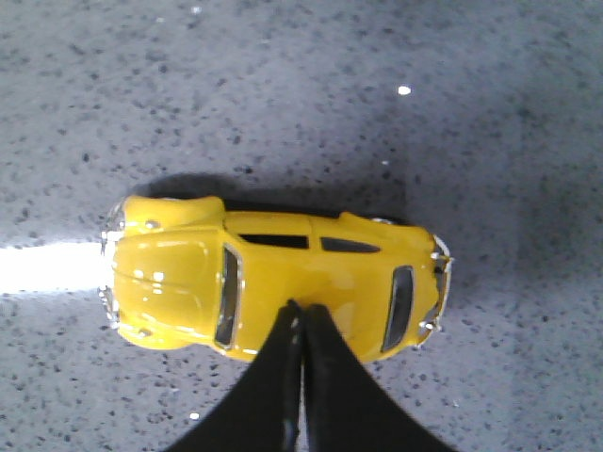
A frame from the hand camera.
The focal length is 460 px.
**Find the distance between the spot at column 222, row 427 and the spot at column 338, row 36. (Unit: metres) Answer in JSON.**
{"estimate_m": 0.13}

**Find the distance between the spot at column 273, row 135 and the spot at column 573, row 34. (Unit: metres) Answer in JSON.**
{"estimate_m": 0.11}

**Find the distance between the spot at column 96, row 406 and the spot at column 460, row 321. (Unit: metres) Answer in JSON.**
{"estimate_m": 0.14}

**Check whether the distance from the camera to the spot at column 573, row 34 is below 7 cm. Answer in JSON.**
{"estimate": false}

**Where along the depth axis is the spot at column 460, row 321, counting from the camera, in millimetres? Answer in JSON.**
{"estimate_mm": 176}

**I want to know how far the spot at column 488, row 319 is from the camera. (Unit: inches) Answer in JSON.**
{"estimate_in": 7}

